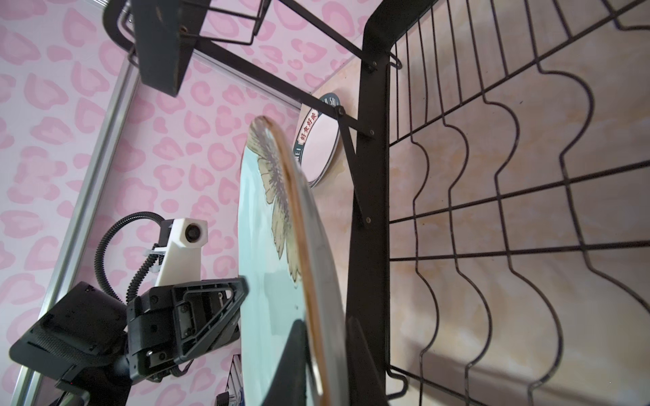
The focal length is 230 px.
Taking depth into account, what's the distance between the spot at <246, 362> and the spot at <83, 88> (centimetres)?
64.3 cm
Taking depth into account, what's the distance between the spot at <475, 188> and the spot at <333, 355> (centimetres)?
19.0 cm
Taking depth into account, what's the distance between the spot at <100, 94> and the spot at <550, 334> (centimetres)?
79.1 cm
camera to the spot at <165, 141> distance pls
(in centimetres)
56.4 cm
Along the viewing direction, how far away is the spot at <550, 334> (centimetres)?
14.1 cm
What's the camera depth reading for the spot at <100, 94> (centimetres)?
50.1 cm
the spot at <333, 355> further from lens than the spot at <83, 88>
no
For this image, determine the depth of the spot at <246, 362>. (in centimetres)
21.0 cm
